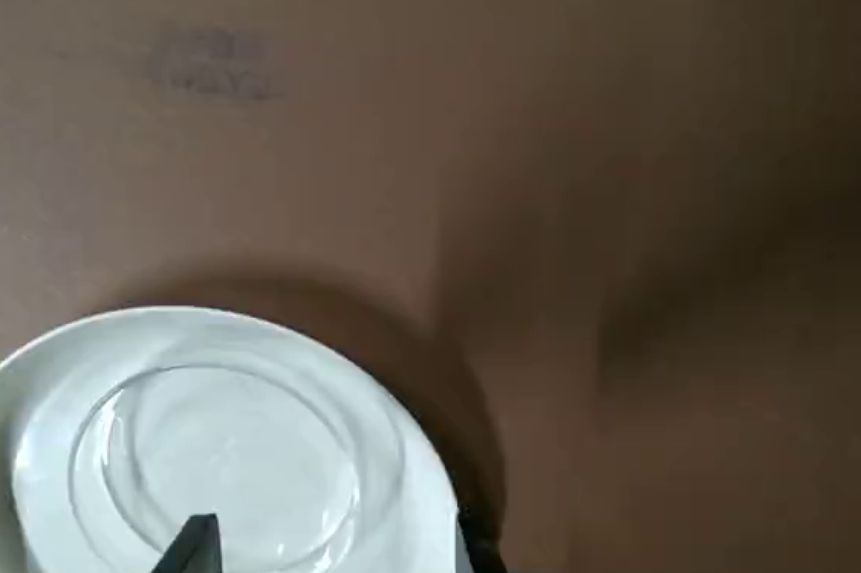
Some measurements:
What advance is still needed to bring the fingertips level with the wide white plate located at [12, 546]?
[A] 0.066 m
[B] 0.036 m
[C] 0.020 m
[A]
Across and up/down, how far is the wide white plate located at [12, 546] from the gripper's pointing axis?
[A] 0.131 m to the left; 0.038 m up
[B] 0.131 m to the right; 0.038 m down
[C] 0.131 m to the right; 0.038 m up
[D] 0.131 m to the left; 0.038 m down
[D]
